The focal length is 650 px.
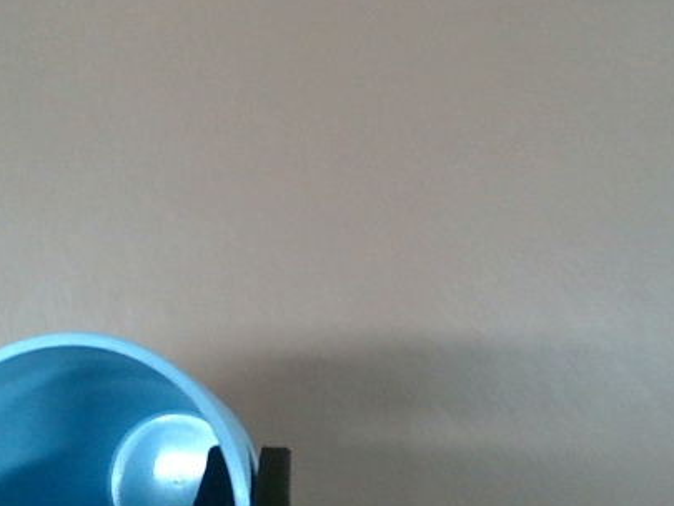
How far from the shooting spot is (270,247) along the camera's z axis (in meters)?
0.281

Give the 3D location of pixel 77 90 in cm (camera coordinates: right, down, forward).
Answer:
(-11.4, -7.1, 27.7)

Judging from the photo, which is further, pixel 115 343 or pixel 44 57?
pixel 44 57

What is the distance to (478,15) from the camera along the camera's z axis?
32.1 cm

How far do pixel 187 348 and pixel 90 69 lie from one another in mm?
131

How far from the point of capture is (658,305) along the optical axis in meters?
0.312

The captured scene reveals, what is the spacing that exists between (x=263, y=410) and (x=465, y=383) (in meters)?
0.089

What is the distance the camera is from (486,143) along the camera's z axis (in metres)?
0.310

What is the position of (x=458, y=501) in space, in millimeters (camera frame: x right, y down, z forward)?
(52, 107, 278)

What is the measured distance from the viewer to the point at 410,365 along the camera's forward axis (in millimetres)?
284

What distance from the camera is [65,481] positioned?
0.172m

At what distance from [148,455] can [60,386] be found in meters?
0.047

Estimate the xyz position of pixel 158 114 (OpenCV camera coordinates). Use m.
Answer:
(-0.079, -0.062, 0.282)

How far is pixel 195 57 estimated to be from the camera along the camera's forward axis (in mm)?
290

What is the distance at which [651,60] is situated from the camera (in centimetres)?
33.6

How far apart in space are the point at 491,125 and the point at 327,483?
0.180m

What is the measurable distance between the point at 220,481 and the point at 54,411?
5.4 centimetres

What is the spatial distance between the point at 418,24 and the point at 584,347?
0.170 m

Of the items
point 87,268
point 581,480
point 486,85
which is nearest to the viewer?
point 87,268

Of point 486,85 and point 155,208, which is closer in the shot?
point 155,208

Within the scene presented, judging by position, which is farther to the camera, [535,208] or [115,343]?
[535,208]

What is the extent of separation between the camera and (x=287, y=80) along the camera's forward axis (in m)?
0.296

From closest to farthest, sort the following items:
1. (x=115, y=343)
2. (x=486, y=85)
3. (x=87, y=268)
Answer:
(x=115, y=343) → (x=87, y=268) → (x=486, y=85)
